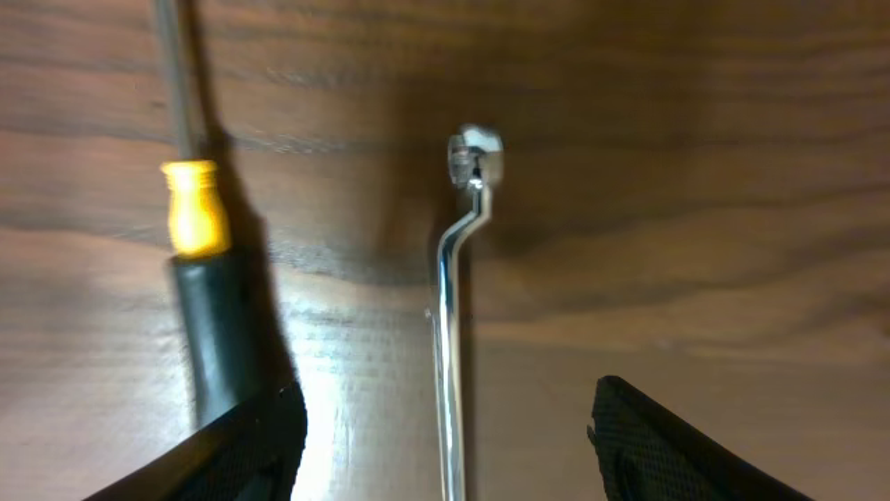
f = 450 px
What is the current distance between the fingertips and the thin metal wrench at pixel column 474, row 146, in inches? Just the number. 2.7
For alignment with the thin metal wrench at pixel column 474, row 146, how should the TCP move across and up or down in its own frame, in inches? 0.4 right; 1.8 up
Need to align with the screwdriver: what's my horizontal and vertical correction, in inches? 2.2 left; 0.4 up
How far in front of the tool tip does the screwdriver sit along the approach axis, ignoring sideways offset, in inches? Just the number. 1.0
